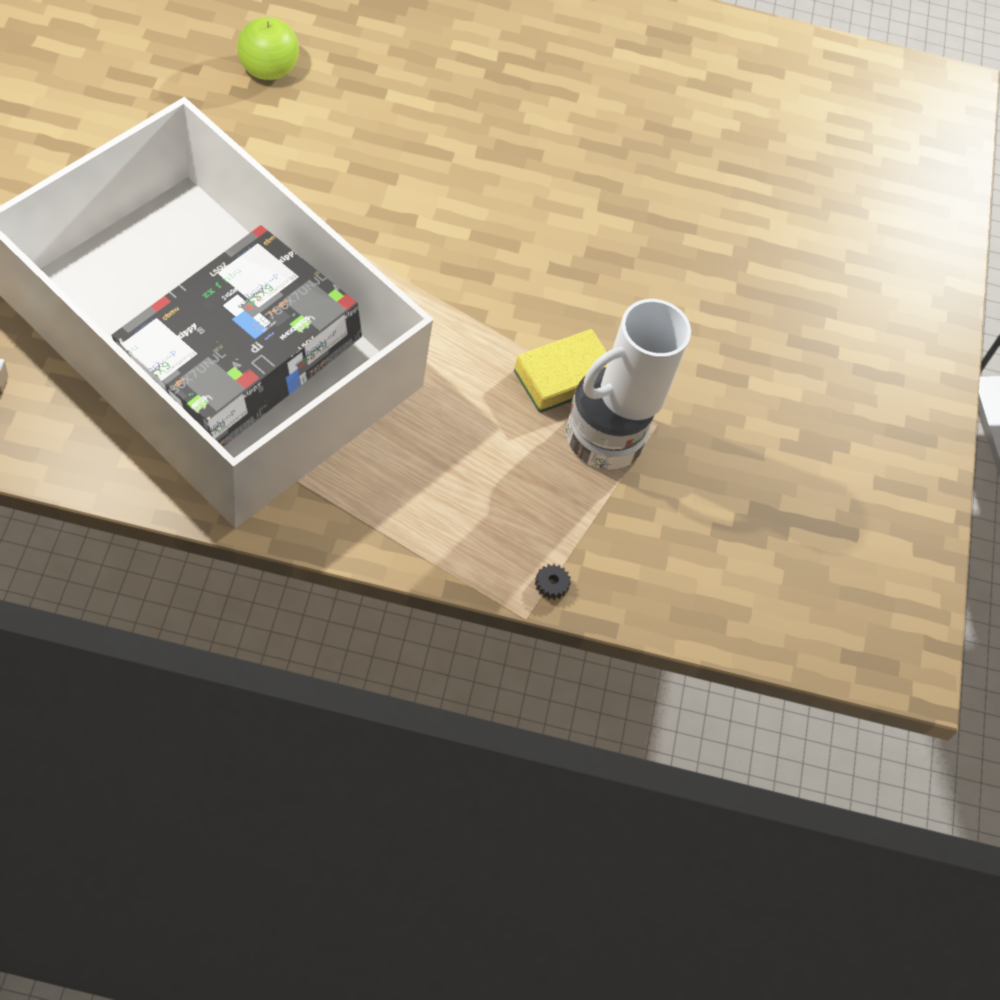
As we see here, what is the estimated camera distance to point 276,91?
187.6 centimetres

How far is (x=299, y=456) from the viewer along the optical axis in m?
1.58

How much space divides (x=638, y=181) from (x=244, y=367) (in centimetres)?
57.2

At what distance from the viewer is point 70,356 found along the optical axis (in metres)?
1.63

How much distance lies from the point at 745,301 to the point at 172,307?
2.107ft

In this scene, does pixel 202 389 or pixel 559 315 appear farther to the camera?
pixel 559 315

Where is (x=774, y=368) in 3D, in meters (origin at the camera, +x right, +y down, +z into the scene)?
(0.304, -0.146, 1.766)

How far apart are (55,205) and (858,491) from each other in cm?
89.3

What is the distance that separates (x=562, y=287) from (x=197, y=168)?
425 millimetres

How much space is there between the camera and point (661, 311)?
156.8 centimetres

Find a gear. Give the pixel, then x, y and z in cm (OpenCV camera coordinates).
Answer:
[552,575], at (5.2, 7.5, 158.9)

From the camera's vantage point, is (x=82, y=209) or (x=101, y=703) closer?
(x=101, y=703)

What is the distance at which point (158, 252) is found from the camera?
1.73 meters

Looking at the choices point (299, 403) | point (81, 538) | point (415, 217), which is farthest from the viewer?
point (81, 538)

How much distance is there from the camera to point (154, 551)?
2280 millimetres

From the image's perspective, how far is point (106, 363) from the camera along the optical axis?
1.56 m

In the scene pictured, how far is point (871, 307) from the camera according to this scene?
1828mm

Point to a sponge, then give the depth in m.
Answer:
(557, 369), 1.692 m

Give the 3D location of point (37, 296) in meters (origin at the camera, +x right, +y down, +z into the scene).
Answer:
(-0.463, -0.204, 1.595)
